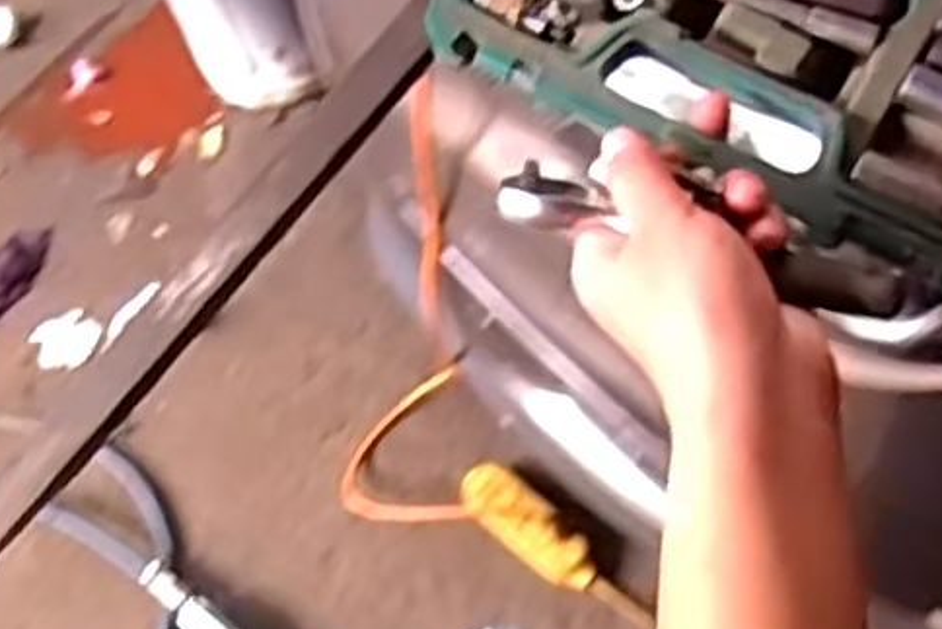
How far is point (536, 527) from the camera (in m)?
1.46
